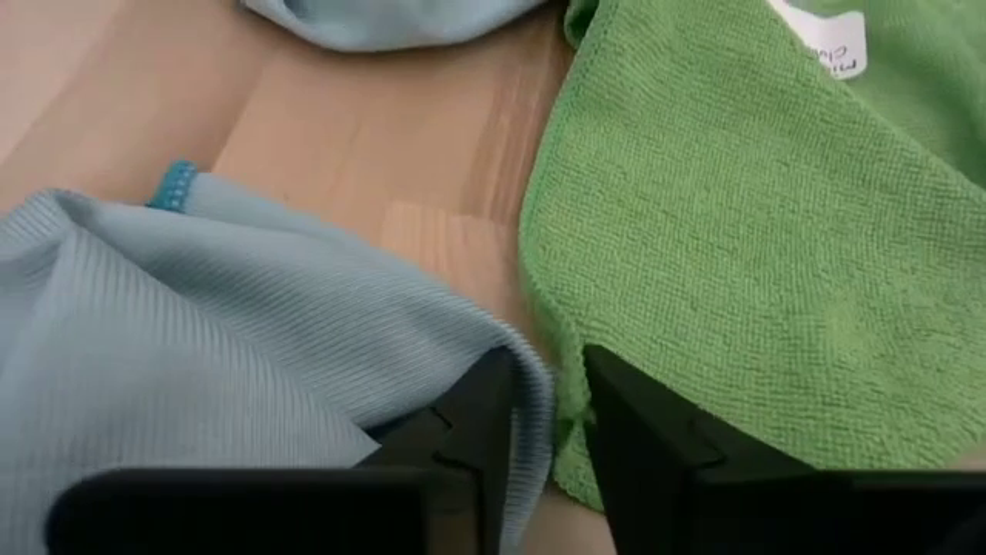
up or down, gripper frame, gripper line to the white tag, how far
up: 7.7 centimeters

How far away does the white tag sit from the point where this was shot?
about 19.3 centimeters

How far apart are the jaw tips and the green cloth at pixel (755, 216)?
about 8.9 centimeters

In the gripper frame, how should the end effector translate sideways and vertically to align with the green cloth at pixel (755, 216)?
right: 6.8 centimeters / up: 2.1 centimeters

